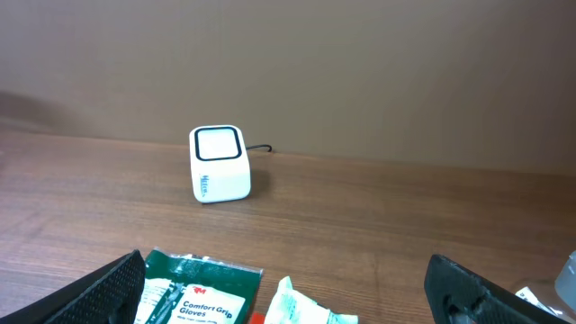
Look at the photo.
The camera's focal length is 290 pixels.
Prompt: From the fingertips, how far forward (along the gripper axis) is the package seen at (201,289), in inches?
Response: Something like 5.6 in.

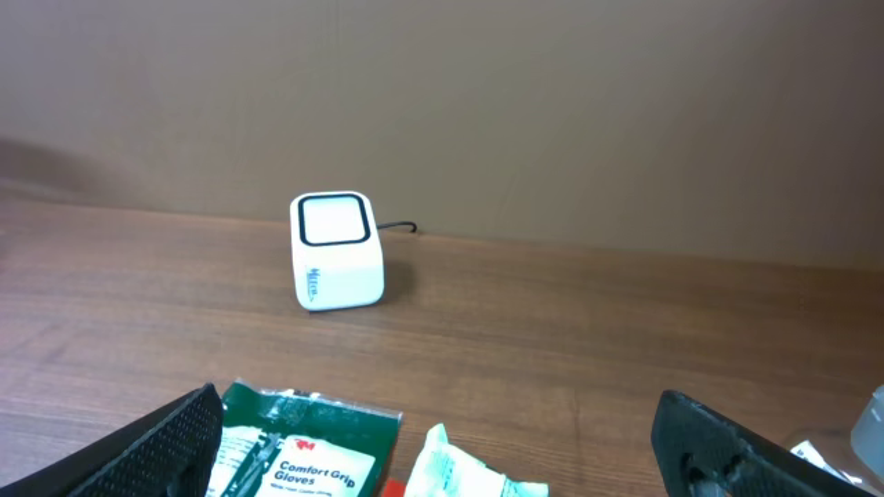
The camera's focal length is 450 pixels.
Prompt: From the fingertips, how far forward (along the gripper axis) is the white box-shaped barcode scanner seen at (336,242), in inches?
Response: Something like 13.5 in.

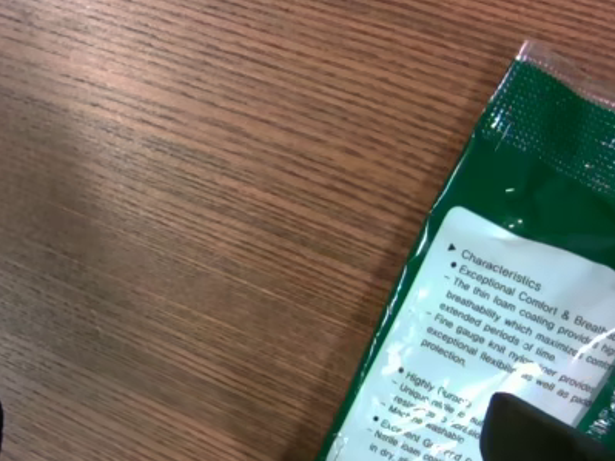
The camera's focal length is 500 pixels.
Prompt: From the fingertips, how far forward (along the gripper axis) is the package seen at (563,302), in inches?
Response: Something like 1.3 in.

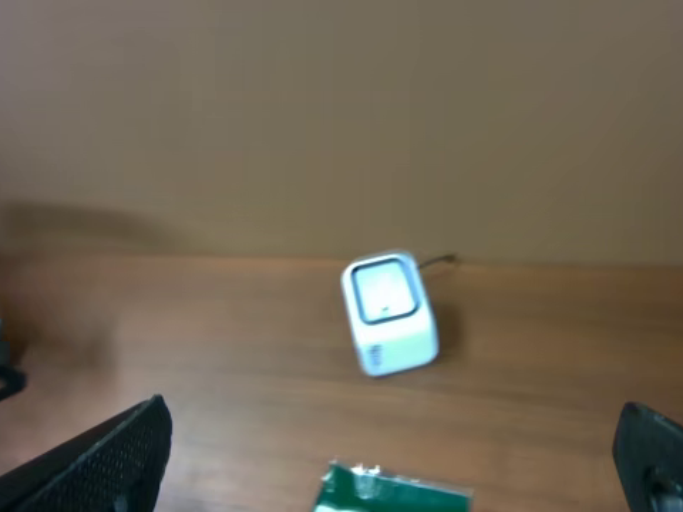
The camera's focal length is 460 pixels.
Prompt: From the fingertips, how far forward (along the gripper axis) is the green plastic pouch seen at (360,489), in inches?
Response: Something like 9.1 in.

